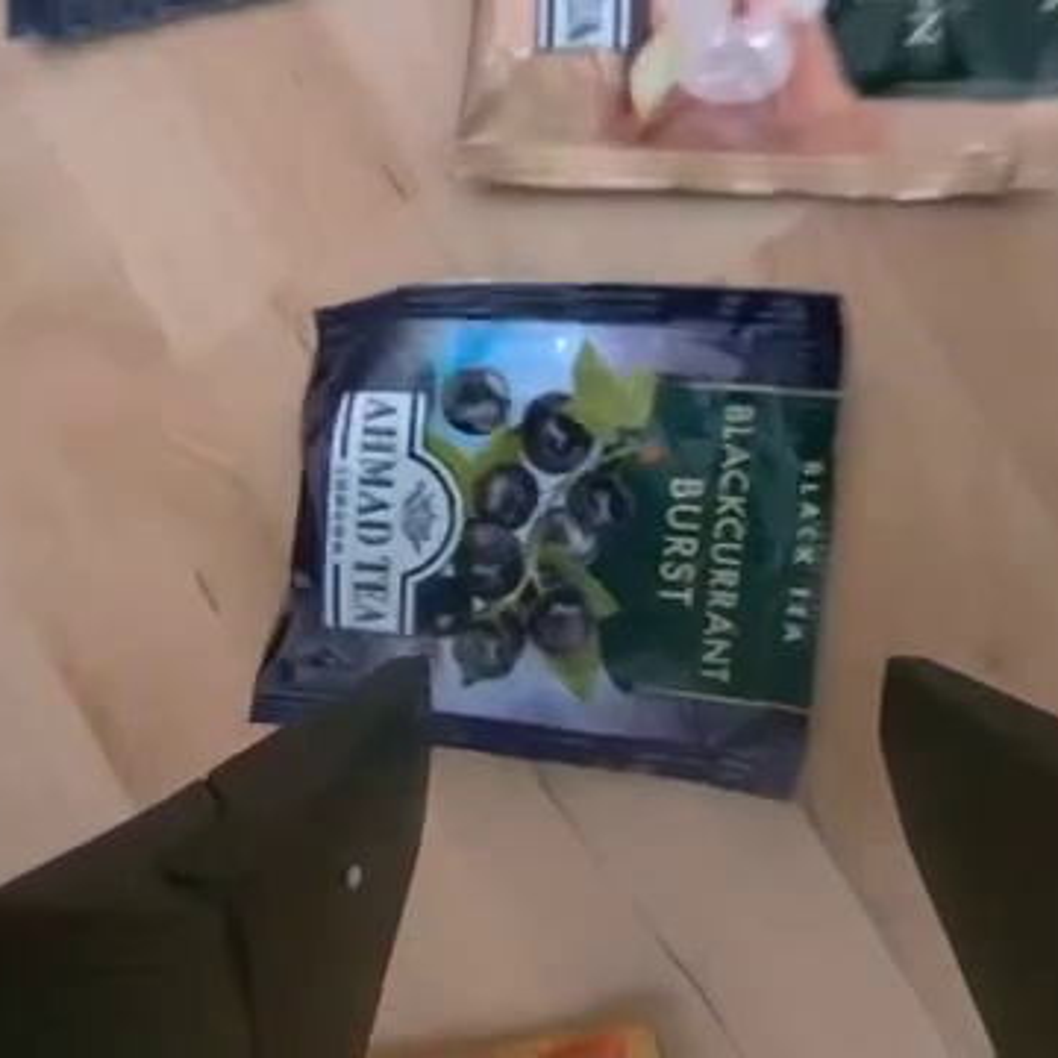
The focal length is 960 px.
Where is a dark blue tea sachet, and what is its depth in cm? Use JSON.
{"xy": [562, 530], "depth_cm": 12.6}
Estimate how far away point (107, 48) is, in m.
0.14
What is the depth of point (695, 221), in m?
0.12
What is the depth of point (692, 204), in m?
0.12
